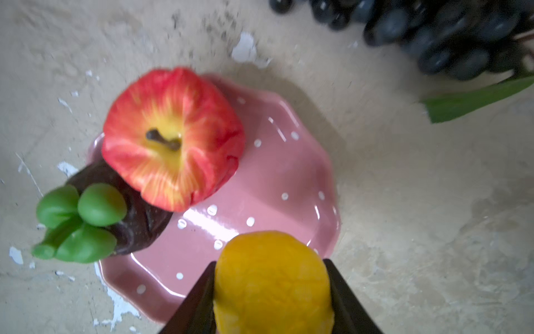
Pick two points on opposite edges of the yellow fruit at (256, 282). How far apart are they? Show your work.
Actual size ≈ 4.6 cm
Endpoints: (214, 282), (329, 282)
Apparent size = 329 − 214 = 115 px
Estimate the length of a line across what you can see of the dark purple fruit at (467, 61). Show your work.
Actual size ≈ 1.6 cm
Endpoints: (462, 54), (477, 76)
Apparent size = √((477 − 462)² + (76 − 54)²) = 27 px
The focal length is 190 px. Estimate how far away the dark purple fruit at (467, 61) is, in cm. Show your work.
Distance from the camera = focal length × actual size ÷ apparent size = 190 × 1.6 ÷ 27 = 11.3 cm
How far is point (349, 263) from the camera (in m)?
0.175
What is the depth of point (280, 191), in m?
0.155
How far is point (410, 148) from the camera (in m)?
0.160
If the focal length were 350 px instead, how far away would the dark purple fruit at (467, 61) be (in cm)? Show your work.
Distance from the camera = focal length × actual size ÷ apparent size = 350 × 1.6 ÷ 27 = 20.7 cm
